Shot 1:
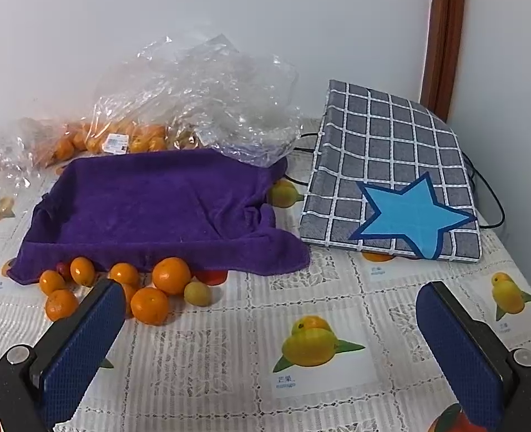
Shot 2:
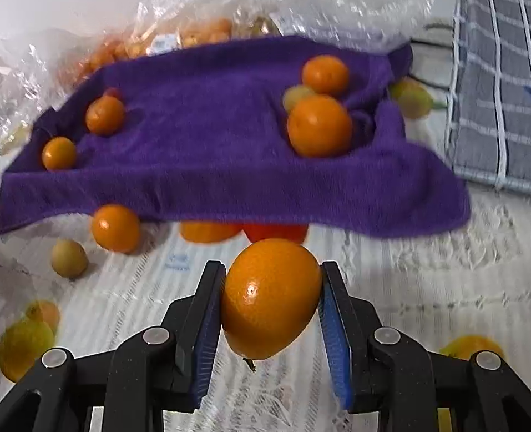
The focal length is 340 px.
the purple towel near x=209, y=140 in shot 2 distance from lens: 0.266 m.
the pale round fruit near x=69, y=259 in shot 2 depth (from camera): 0.193 m.
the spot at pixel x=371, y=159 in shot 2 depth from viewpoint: 0.169 m.
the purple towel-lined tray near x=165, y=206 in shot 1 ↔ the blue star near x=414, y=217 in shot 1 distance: 0.342 m.
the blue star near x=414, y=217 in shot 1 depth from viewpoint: 0.414 m.
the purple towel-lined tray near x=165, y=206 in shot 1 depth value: 0.476 m.
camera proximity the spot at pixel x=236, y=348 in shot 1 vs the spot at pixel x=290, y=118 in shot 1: The spot at pixel x=236, y=348 in shot 1.
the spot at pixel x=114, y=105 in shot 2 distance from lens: 0.298 m.
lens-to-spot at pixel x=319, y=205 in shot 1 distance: 0.443 m.
